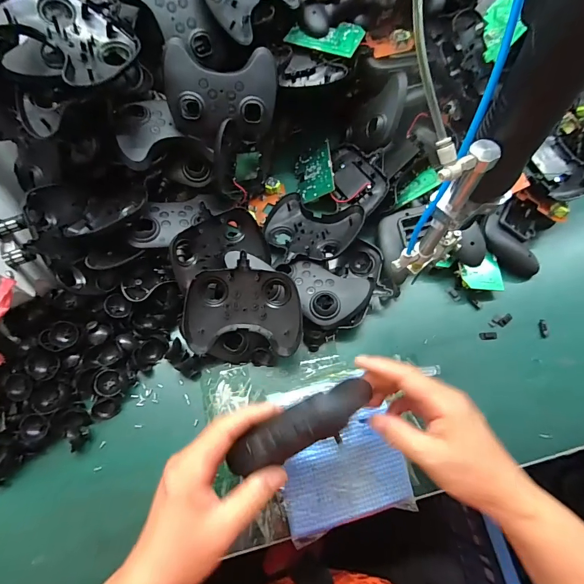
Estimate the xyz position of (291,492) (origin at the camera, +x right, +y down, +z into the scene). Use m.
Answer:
(-0.001, 0.190, 0.347)

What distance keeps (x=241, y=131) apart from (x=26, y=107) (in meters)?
0.216

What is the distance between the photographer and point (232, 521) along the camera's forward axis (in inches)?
9.68

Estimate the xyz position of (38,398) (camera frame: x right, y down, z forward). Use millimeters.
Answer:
(-260, 108, 374)

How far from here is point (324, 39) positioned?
1.489 feet

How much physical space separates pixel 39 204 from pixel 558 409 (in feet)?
1.958

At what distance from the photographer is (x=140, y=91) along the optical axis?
1.376ft

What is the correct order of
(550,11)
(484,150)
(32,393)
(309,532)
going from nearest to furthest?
1. (550,11)
2. (484,150)
3. (309,532)
4. (32,393)

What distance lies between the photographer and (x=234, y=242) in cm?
44.1

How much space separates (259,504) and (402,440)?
4.68 inches

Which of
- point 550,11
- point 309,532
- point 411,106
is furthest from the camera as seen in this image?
point 411,106

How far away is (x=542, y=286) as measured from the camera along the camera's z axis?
0.464 meters

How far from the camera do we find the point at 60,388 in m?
0.372

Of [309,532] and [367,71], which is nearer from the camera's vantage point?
[309,532]

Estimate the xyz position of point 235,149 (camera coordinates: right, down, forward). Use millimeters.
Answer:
(-67, -168, 429)

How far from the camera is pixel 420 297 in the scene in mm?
447

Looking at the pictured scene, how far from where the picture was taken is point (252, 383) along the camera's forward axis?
40.2 centimetres

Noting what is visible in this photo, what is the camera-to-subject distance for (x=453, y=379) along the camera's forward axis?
40.3cm

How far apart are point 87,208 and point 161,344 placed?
17.3 cm

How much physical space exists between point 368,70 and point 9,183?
46.2cm

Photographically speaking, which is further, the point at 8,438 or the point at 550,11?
the point at 8,438

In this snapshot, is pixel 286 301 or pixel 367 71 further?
pixel 367 71

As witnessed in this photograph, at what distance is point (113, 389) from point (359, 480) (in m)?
0.269
